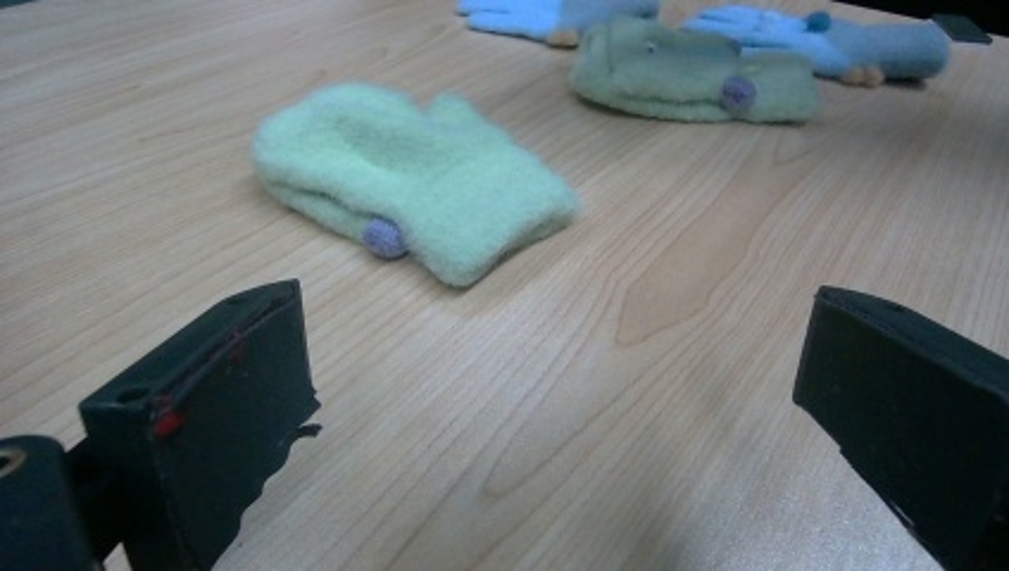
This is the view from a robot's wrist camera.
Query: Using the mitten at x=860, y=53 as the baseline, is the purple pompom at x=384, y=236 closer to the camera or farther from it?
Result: closer
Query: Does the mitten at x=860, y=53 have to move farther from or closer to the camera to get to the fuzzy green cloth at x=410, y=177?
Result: closer
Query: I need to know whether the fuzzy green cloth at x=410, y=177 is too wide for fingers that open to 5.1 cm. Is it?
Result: yes
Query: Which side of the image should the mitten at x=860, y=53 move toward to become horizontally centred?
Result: left
